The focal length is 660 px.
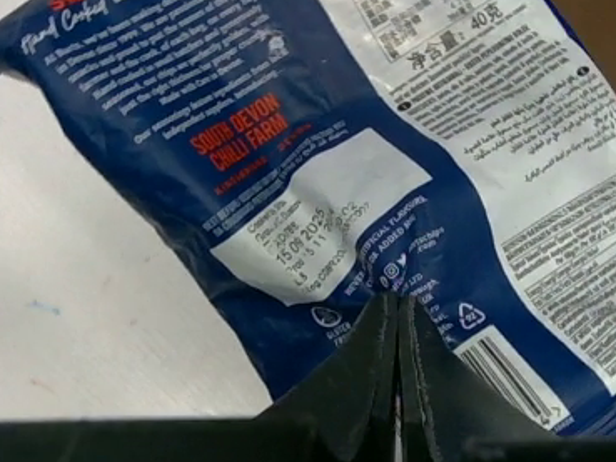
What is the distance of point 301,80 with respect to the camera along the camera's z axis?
0.151m

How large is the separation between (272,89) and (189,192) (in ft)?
0.097

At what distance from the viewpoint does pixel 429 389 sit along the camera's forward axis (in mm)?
88

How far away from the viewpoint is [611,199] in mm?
158

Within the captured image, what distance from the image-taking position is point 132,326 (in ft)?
1.151

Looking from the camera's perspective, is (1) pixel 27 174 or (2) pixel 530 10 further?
(1) pixel 27 174

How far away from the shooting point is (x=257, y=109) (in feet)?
0.490

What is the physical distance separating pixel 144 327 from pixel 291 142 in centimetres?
22.7

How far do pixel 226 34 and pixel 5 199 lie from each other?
247 millimetres

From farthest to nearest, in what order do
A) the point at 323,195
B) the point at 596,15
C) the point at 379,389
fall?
the point at 596,15 → the point at 323,195 → the point at 379,389

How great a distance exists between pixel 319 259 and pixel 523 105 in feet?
0.204

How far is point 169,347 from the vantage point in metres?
0.350

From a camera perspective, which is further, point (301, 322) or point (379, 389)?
point (301, 322)

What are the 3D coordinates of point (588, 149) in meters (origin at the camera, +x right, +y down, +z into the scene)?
(0.070, -0.021, 0.156)

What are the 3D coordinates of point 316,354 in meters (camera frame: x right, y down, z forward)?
(0.002, 0.029, 0.153)

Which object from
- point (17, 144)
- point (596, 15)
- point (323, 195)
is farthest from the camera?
point (17, 144)

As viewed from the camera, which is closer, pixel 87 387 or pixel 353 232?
pixel 353 232

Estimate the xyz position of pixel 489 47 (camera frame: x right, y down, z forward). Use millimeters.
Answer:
(44, -45, 156)

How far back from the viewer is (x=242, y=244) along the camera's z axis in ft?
0.485

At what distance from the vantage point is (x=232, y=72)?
14.9 centimetres

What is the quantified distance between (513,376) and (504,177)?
47mm

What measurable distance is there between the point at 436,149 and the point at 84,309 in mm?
250

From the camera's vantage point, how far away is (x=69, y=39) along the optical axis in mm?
146
